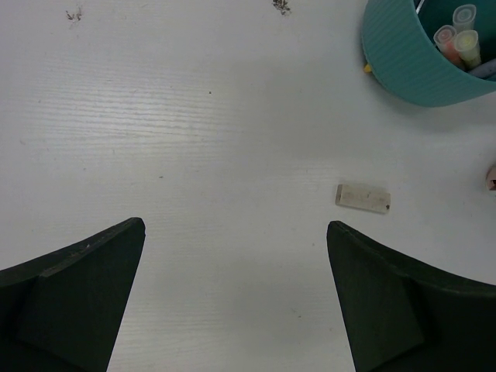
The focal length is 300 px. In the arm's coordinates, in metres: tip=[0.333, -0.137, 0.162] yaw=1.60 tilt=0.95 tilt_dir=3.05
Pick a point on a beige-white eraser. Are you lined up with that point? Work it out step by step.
Beige-white eraser: at (364, 198)
Where the gripper would land if lowered straight down: (214, 216)
Error right in the image ≈ 0.149 m
Error up in the image ≈ 0.018 m
Image right, in the arm's axes = (cos(yaw), sin(yaw)) = (cos(1.60), sin(1.60)) = (-0.029, 1.000)
Image up, in the arm's axes = (-sin(yaw), cos(yaw)) = (-1.000, -0.029)
Move = error right · image right + error up · image up = 0.149 · (-0.029, 1.000) + 0.018 · (-1.000, -0.029) = (-0.022, 0.148) m
Target = tip + move = (0.333, -0.137) + (-0.022, 0.148) = (0.311, 0.011) m
Distance to move = √((-0.022)² + 0.148²) = 0.150 m
Lined up (within 0.02 m)? 0.150 ≥ 0.02, so no
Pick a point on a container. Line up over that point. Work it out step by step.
Container: at (407, 63)
Where the gripper would land if lowered straight down: (214, 216)
Error right in the image ≈ 0.156 m
Error up in the image ≈ 0.129 m
Image right, in the arm's axes = (cos(yaw), sin(yaw)) = (cos(1.60), sin(1.60)) = (-0.029, 1.000)
Image up, in the arm's axes = (-sin(yaw), cos(yaw)) = (-1.000, -0.029)
Move = error right · image right + error up · image up = 0.156 · (-0.029, 1.000) + 0.129 · (-1.000, -0.029) = (-0.134, 0.152) m
Target = tip + move = (0.333, -0.137) + (-0.134, 0.152) = (0.199, 0.015) m
Distance to move = √((-0.134)² + 0.152²) = 0.203 m
Lined up before the move (within 0.02 m)? 0.203 ≥ 0.02, so no
